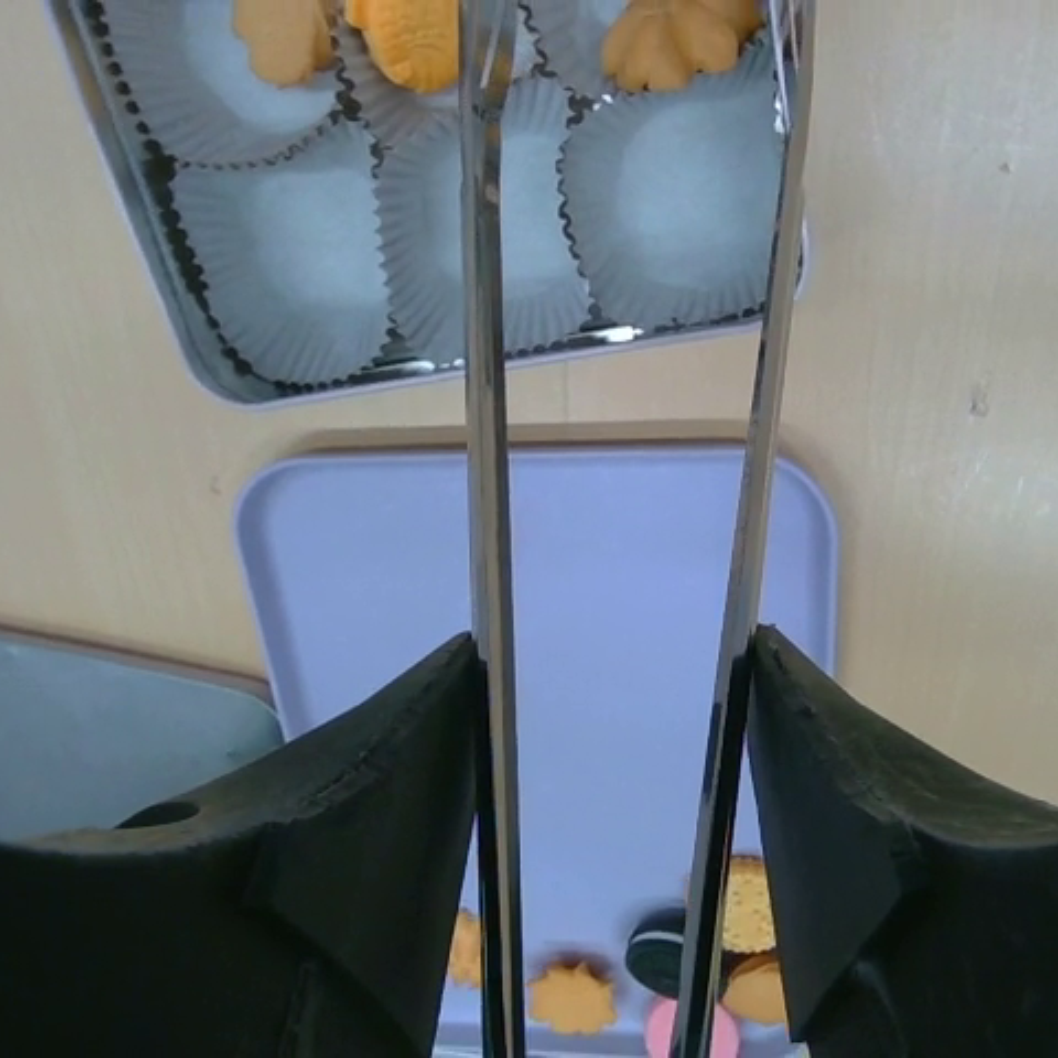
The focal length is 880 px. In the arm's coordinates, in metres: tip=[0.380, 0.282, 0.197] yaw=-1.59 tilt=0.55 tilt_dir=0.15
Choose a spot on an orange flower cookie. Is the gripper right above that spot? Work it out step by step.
Orange flower cookie: at (666, 42)
Going straight down, the gripper lands at: (680, 438)
Offset right in the picture ≈ 0.000 m
Offset up in the picture ≈ 0.112 m
Picture right, in the arm's axes = (cos(yaw), sin(yaw)) = (cos(-1.59), sin(-1.59)) = (-0.019, -1.000)
Picture up, in the arm's axes = (-sin(yaw), cos(yaw)) = (1.000, -0.019)
Move = offset right * picture right + offset up * picture up = 0.000 * (-0.019, -1.000) + 0.112 * (1.000, -0.019) = (0.112, -0.002) m
New position = tip + move = (0.380, 0.282) + (0.112, -0.002) = (0.492, 0.280) m
Length of the move = sqrt(0.112^2 + (-0.002)^2) = 0.112 m
Lined up (within 0.02 m)? 0.112 >= 0.02, so no
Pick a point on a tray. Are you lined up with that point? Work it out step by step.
Tray: at (351, 541)
Going straight down, the gripper lands at: (680, 438)
Offset right in the picture ≈ -0.124 m
Offset up in the picture ≈ -0.041 m
Picture right, in the arm's axes = (cos(yaw), sin(yaw)) = (cos(-1.59), sin(-1.59)) = (-0.019, -1.000)
Picture up, in the arm's axes = (-sin(yaw), cos(yaw)) = (1.000, -0.019)
Move = offset right * picture right + offset up * picture up = -0.124 * (-0.019, -1.000) + (-0.041) * (1.000, -0.019) = (-0.039, 0.125) m
New position = tip + move = (0.380, 0.282) + (-0.039, 0.125) = (0.341, 0.407) m
Length of the move = sqrt((-0.039)^2 + 0.125^2) = 0.131 m
Lined up (within 0.02 m)? 0.131 >= 0.02, so no
